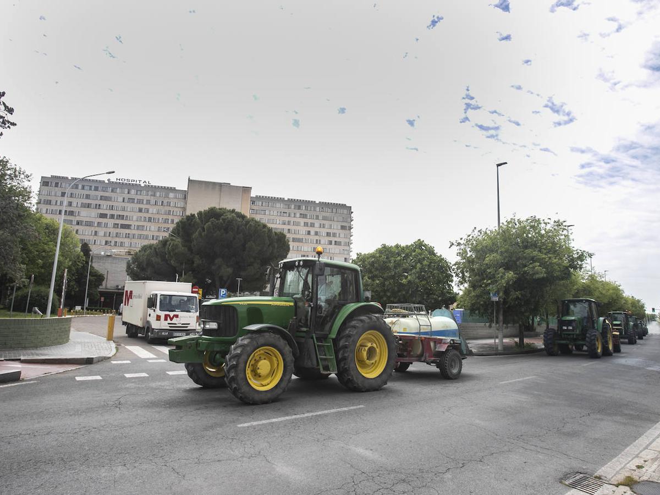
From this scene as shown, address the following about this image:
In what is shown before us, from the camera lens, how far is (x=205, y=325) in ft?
25.0

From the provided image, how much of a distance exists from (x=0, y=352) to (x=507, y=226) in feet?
73.5

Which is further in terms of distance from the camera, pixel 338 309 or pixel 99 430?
pixel 338 309

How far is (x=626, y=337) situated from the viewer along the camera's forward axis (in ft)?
110

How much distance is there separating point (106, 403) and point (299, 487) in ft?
15.2

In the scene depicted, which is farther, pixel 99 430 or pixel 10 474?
pixel 99 430

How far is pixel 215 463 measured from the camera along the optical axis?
171 inches

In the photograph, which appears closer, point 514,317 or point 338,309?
point 338,309

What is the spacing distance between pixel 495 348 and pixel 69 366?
1939 centimetres

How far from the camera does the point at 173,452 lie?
4.65 m

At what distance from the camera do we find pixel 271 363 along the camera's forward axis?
23.6ft

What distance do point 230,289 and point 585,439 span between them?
44533 millimetres

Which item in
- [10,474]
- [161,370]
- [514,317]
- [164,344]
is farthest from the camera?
[514,317]

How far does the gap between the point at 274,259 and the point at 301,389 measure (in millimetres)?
41536

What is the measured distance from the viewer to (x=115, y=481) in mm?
3857

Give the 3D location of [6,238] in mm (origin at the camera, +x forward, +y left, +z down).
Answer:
(13174, 10239, -283)

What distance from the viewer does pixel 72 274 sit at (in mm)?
55575

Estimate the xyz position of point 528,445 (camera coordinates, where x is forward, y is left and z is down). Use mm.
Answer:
(5446, -2614, 2608)

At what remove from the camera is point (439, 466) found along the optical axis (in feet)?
15.0

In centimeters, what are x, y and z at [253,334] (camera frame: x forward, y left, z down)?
(699, 129, 146)

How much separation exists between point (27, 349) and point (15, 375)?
18.3ft

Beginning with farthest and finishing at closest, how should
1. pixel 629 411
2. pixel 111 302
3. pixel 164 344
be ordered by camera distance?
1. pixel 111 302
2. pixel 164 344
3. pixel 629 411

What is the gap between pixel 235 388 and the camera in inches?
260
